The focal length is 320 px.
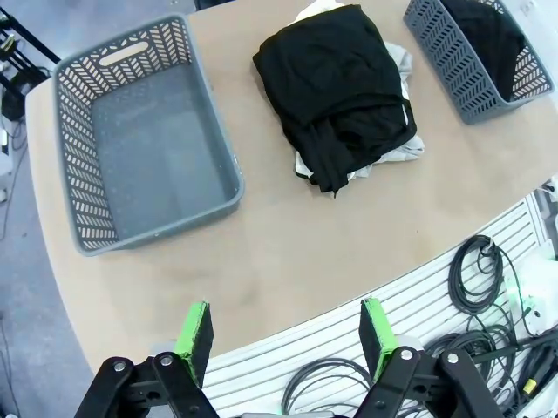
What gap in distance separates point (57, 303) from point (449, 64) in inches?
68.13

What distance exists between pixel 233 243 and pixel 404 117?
0.33m

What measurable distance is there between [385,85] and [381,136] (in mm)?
79

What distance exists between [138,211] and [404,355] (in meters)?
0.45

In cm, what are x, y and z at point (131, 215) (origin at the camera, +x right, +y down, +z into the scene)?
(-22.9, 0.8, 45.6)

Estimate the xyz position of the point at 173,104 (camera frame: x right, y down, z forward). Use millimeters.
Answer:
(-174, -177, 484)

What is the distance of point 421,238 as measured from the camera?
48.9 centimetres

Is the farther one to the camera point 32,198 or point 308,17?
point 32,198

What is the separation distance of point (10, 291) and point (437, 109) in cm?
195.0

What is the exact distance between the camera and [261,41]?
519 millimetres

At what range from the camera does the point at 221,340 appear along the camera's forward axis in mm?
445

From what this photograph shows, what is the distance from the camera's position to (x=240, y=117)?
0.49 metres

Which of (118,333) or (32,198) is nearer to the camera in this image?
(118,333)

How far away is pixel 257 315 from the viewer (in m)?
0.46

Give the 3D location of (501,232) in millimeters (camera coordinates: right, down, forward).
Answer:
(565, 58, 650)

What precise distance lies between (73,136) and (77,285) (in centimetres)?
24.0

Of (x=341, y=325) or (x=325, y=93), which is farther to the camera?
(x=341, y=325)

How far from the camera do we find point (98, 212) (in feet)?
1.35

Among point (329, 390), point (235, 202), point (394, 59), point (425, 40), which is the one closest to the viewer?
point (235, 202)

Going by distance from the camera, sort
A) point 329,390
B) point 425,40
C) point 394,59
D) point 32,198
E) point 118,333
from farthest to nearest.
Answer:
1. point 32,198
2. point 329,390
3. point 425,40
4. point 394,59
5. point 118,333

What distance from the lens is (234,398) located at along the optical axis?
562mm

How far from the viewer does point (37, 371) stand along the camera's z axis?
1138 mm

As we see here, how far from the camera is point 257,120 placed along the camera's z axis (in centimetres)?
49.6
